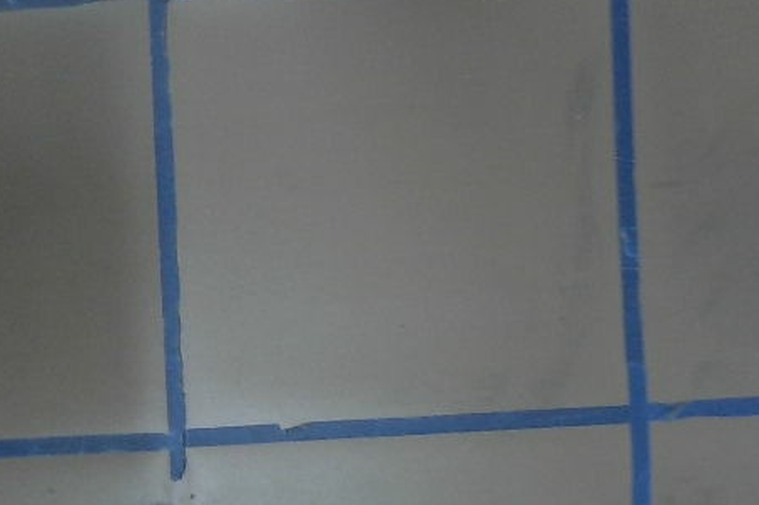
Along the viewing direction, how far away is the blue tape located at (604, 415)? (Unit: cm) 41.3 cm
